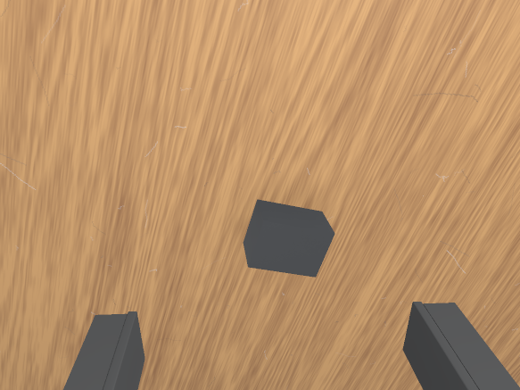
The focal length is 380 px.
Current distance from fingertips to the block? In cm, please.
Answer: Roughly 7.5 centimeters
In 3D, how far are the fingertips from the spot at pixel (x=231, y=34)? In cm, please.
Answer: Roughly 11.3 centimeters
What's the fingertip-to-target distance if the target is the spot at pixel (x=403, y=60)? In cm, please.
Answer: Roughly 12.9 centimeters
Compute the distance along the gripper's forward axis from the finger tips to the spot at pixel (x=61, y=24). In cm, please.
Answer: Roughly 8.2 centimeters
